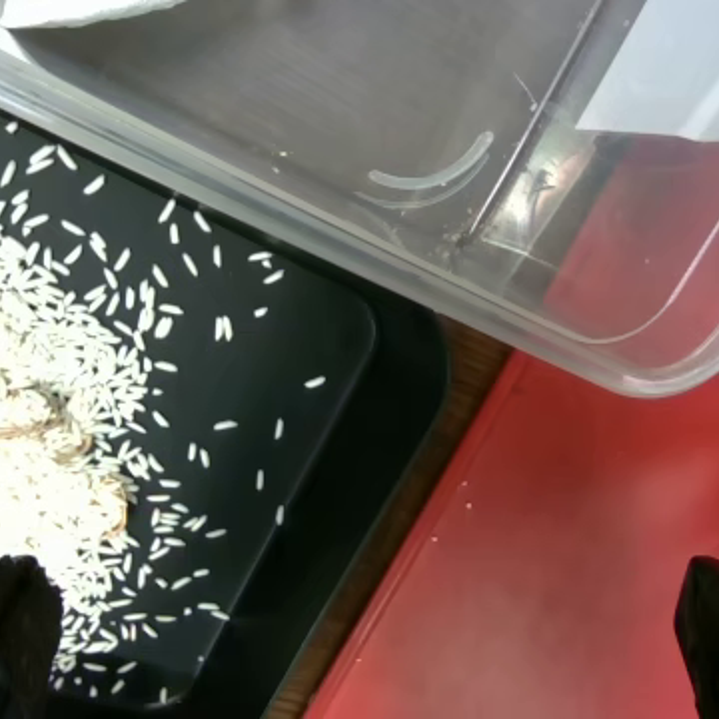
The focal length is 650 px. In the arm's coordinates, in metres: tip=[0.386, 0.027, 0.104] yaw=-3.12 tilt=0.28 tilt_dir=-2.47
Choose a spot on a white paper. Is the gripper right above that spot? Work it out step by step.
White paper: at (716, 60)
Spot straight below the gripper: (284, 370)
Offset right in the image ~ 0.086 m
Offset up in the image ~ 0.082 m
Image right, in the arm's axes = (cos(yaw), sin(yaw)) = (cos(-3.12), sin(-3.12)) = (-1.000, -0.022)
Image up, in the arm's axes = (-sin(yaw), cos(yaw)) = (0.022, -1.000)
Move = offset right * image right + offset up * image up = 0.086 * (-1.000, -0.022) + 0.082 * (0.022, -1.000) = (-0.084, -0.084) m
New position = tip + move = (0.386, 0.027) + (-0.084, -0.084) = (0.302, -0.057) m
Length of the move = sqrt((-0.084)**2 + (-0.084)**2) = 0.119 m
Lined up (within 0.02 m)? 0.119 >= 0.02, so no
